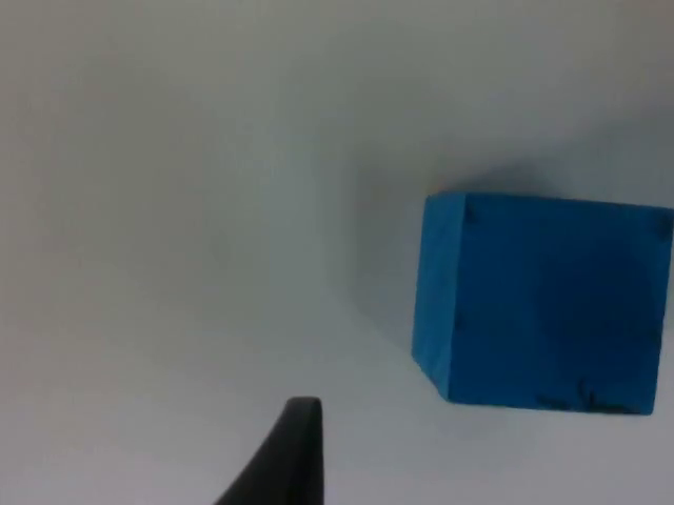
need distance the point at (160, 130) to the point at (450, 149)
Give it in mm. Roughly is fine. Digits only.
86
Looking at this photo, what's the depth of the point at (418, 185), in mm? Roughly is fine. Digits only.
195
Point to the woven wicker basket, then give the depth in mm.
woven wicker basket not visible
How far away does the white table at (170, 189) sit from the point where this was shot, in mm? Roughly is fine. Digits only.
190
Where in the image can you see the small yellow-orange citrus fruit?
not found
